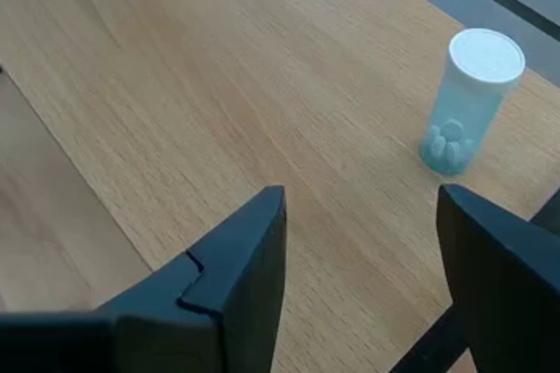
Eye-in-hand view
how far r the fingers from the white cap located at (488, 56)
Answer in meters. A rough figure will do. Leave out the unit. 0.09
